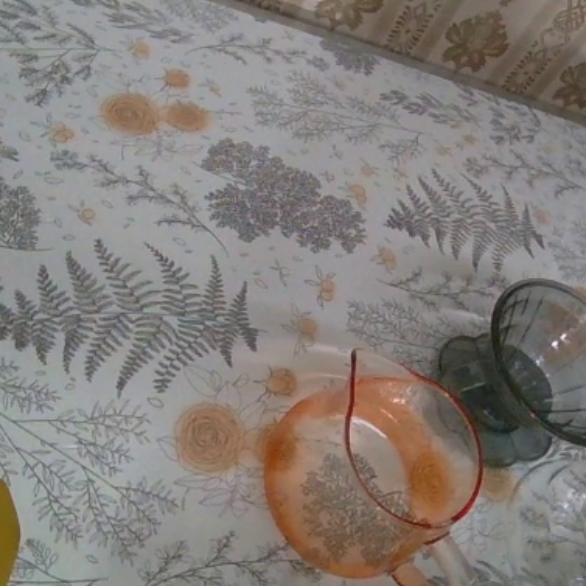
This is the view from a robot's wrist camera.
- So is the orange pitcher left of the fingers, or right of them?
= right
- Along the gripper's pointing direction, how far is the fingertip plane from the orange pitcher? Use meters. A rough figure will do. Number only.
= 0.21
